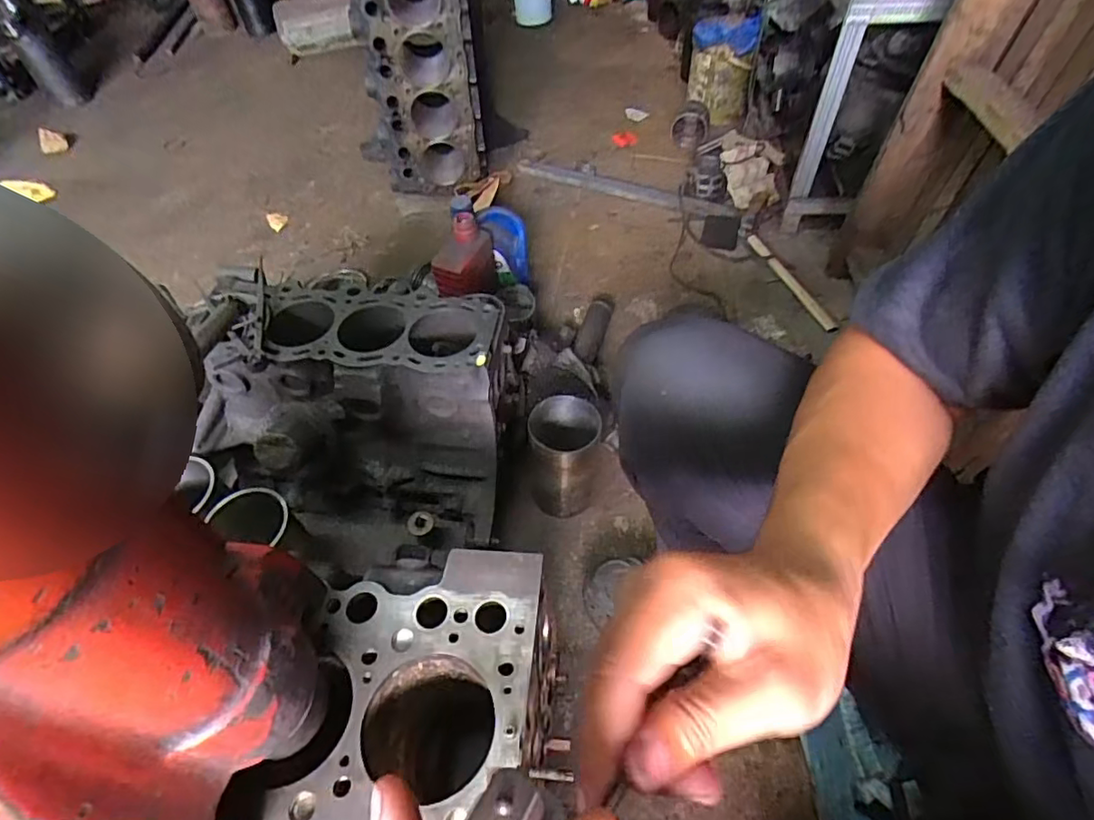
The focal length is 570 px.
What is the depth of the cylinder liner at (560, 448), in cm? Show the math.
Edge pixels: (565, 394), (565, 517)
Actual size ≈ 17.5 cm
Apparent size = 517 - 394 = 123 px
Distance from the camera = focal length * actual size / apparent size = 570 * 17.5 / 123 = 81.1 cm
